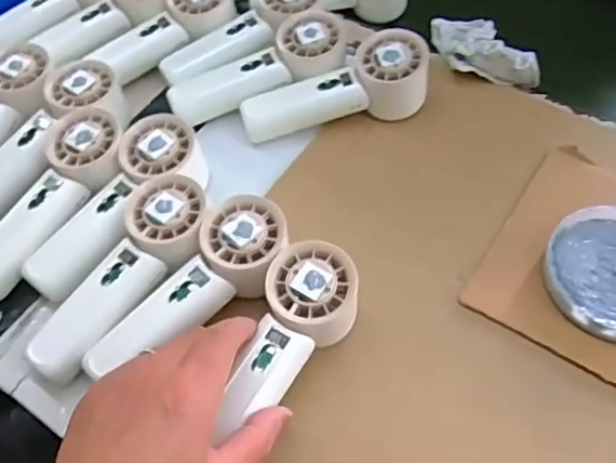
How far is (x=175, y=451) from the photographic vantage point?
0.290m

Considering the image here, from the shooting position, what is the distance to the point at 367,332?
41.4cm

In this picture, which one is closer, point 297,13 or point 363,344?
point 363,344

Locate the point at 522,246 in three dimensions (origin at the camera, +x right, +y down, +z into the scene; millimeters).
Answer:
(158, 11, 449)

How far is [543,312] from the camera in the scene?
16.56 inches

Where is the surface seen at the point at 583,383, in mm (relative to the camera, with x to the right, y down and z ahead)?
(174, 96, 387)

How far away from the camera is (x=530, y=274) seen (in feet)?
1.432

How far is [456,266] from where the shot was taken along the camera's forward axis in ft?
1.465

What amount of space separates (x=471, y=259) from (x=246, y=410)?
0.652 ft

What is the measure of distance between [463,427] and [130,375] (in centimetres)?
20.5

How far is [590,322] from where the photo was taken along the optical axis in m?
0.401

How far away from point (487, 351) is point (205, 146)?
0.910 ft

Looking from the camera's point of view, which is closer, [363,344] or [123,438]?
[123,438]

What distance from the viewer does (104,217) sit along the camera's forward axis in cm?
44.1

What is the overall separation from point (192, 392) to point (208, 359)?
2.1 centimetres

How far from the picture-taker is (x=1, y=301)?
0.442 metres

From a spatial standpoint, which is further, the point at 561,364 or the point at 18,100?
the point at 18,100

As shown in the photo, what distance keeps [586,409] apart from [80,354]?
1.048 feet

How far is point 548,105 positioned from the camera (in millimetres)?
524

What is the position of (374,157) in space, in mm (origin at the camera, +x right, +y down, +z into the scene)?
(56, -62, 512)

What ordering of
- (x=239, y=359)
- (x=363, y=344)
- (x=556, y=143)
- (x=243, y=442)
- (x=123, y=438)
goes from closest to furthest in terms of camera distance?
1. (x=123, y=438)
2. (x=243, y=442)
3. (x=239, y=359)
4. (x=363, y=344)
5. (x=556, y=143)

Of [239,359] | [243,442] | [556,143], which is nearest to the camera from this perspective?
[243,442]

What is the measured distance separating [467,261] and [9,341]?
1.086 ft
